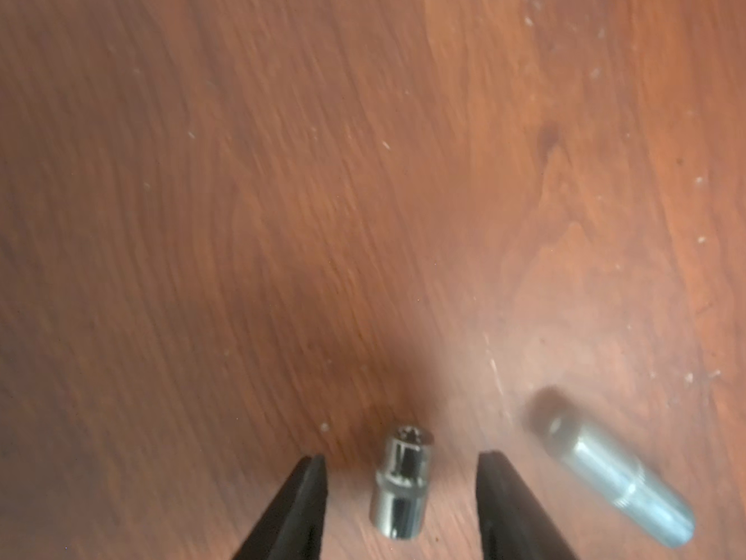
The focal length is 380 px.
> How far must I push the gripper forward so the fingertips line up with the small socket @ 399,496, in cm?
0.6
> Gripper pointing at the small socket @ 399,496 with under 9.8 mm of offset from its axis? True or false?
False
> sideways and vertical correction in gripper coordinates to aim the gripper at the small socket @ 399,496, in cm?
0.2 left, 2.3 down
